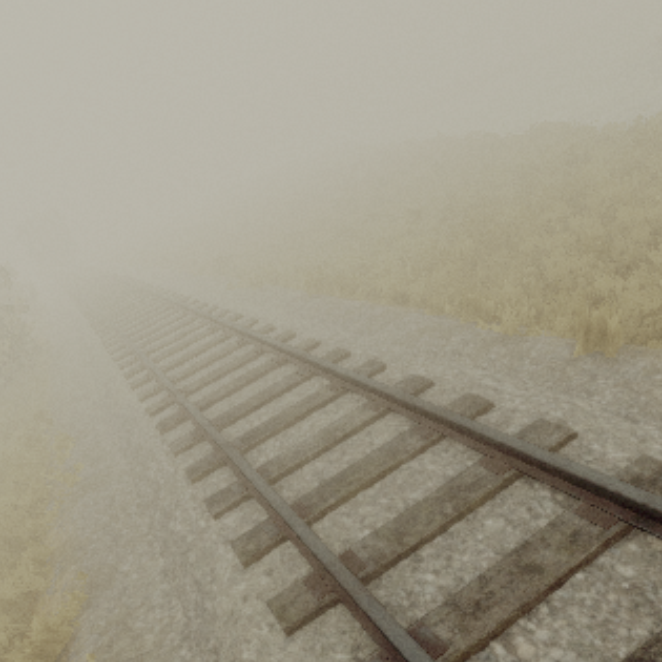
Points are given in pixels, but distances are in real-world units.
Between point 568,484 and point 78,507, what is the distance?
19.7 ft

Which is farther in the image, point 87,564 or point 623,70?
point 623,70

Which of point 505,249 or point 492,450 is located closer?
point 492,450

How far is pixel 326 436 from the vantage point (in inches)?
256

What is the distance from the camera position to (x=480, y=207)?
1496 cm

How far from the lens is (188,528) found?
240 inches

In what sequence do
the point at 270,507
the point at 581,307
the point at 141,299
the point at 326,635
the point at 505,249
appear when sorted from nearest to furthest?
the point at 326,635, the point at 270,507, the point at 581,307, the point at 505,249, the point at 141,299

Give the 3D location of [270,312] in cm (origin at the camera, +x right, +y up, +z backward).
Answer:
(-118, 33, -1288)

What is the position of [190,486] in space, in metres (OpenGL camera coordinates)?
(-1.46, -1.62, -6.88)

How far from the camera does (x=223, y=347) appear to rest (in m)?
11.3

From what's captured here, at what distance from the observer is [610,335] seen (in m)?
6.12

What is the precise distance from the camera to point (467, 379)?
259 inches

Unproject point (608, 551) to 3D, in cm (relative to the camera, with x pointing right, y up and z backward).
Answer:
(157, -126, -376)

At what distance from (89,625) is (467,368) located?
14.1ft

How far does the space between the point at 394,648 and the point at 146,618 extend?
2.62 metres

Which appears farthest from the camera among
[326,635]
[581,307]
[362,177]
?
[362,177]

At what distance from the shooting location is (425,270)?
12170mm

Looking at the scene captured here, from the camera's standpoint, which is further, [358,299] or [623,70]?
[623,70]

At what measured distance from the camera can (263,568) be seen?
4974 millimetres

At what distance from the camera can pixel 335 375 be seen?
7765 mm

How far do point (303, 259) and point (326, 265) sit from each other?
6.38 feet

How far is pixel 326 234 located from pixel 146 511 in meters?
13.4

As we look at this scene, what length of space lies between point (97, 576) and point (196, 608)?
1692 mm
